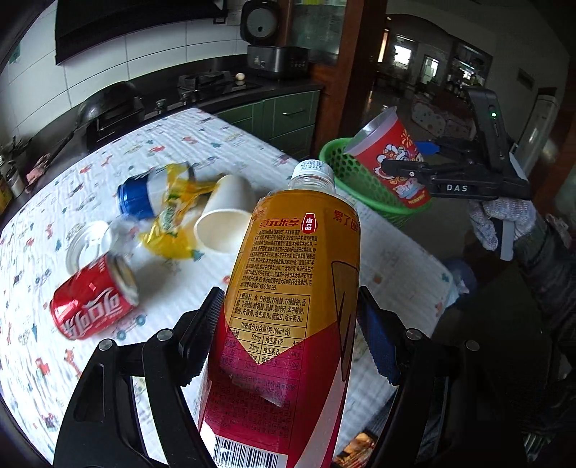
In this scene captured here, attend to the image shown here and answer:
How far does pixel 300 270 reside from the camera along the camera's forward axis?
8.8 centimetres

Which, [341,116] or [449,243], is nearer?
[341,116]

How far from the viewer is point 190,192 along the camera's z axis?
0.220 meters

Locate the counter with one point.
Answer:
(43, 324)

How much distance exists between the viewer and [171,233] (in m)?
0.210

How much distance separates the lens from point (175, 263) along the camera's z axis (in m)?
0.236

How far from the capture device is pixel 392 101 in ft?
12.083

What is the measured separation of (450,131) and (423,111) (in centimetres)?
56.4

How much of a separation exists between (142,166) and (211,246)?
27.5 cm

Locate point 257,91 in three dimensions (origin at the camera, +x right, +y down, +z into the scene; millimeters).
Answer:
(-132, -570, 764)

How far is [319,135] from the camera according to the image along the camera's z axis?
1.226 metres

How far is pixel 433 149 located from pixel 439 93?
4.868 m

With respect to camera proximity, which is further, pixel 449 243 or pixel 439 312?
pixel 449 243

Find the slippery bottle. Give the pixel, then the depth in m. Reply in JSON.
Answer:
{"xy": [299, 288], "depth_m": 0.084}

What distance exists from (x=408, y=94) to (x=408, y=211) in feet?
17.872

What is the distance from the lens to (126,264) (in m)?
0.184

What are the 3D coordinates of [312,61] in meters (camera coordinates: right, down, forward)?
(0.126, -0.961, 0.977)

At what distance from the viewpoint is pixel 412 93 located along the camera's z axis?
12.632 ft

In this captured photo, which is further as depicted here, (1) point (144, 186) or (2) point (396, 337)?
(1) point (144, 186)
